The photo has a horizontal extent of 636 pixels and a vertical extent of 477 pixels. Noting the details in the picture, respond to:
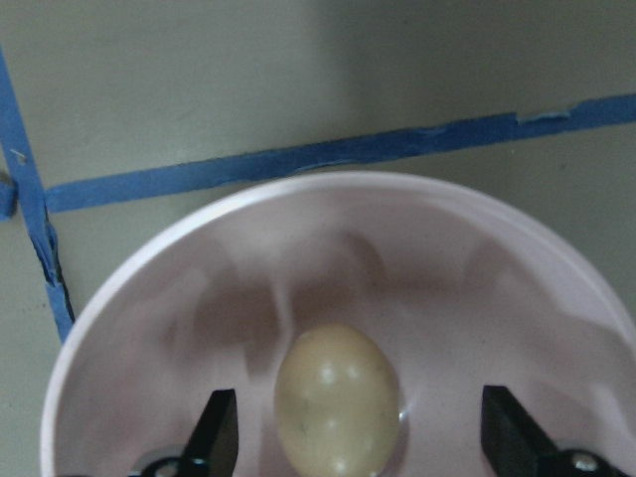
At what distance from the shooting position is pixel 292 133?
0.530ft

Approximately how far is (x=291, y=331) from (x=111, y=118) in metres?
0.10

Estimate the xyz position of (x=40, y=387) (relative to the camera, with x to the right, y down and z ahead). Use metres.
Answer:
(-0.110, 0.058, 0.181)

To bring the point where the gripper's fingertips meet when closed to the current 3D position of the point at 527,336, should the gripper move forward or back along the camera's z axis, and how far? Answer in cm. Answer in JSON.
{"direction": "back", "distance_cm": 2.2}

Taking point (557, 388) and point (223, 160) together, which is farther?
point (223, 160)

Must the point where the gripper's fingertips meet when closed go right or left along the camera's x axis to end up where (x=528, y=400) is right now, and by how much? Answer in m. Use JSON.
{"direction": "right", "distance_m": 0.053}

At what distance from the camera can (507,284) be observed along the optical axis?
0.13 metres

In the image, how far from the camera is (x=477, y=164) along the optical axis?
0.17 meters

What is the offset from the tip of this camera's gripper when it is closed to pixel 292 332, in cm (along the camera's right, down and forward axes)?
(-2.3, -2.4, 0.8)

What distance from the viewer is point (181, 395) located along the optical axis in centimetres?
15.4

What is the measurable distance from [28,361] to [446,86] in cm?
18.7

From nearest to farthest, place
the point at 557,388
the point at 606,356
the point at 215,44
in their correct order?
the point at 606,356
the point at 557,388
the point at 215,44

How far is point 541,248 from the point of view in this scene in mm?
102

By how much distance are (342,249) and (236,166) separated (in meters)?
0.05

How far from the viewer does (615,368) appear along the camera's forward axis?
112 mm

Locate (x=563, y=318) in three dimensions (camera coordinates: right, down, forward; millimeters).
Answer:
(63, 20, 119)

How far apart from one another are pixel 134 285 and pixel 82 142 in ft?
0.27

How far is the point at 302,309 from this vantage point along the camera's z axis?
167mm

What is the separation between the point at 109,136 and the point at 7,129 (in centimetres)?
3.5

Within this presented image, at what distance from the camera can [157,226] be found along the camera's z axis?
0.550 ft

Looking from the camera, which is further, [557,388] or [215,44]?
[215,44]

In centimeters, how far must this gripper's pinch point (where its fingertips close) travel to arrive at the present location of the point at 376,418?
1.5

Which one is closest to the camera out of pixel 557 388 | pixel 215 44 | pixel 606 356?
pixel 606 356

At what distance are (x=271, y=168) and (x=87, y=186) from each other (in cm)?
6.6

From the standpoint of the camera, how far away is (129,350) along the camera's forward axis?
126mm

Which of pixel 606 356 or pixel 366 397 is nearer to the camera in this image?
pixel 606 356

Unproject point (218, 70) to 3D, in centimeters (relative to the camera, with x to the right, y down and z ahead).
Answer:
(-3.5, -5.8, 15.6)
